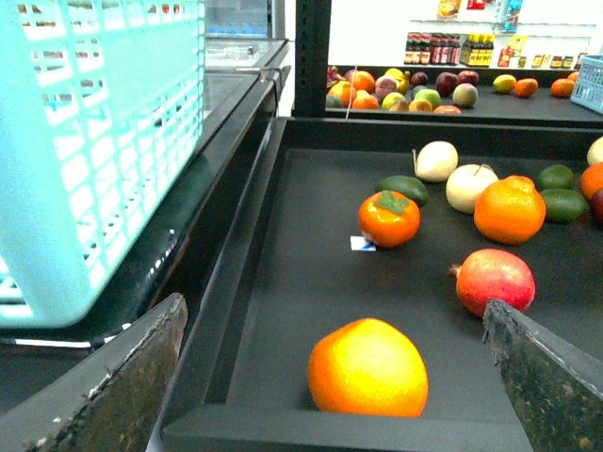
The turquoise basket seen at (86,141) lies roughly fifteen centimetres from the fingertips.
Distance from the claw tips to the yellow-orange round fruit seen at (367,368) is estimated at twenty-one centimetres.
